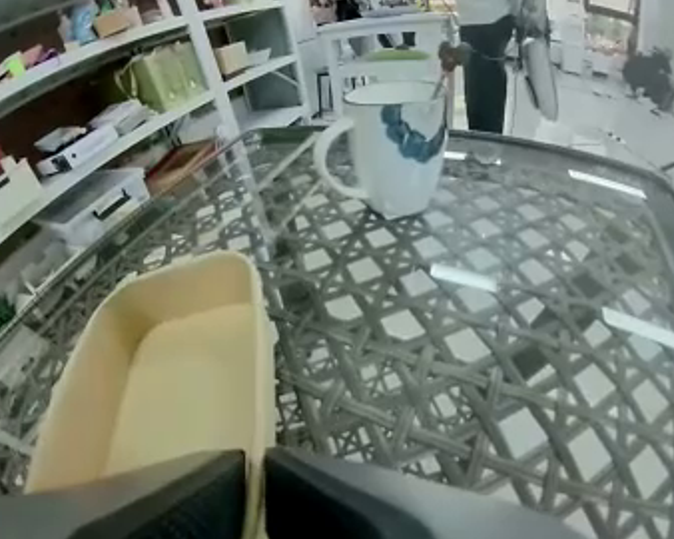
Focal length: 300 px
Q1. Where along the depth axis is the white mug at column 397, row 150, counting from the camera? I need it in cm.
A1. About 20.8 cm from the camera.

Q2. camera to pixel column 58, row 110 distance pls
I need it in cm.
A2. The camera is 110.5 cm from pixel column 58, row 110.

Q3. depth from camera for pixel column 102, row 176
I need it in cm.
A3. The depth is 112.1 cm.

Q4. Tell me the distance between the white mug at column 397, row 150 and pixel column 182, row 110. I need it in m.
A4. approx 1.559 m

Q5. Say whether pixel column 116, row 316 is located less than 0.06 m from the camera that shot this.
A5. nope

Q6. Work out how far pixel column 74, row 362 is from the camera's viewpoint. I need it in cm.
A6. Roughly 10.7 cm from the viewpoint.

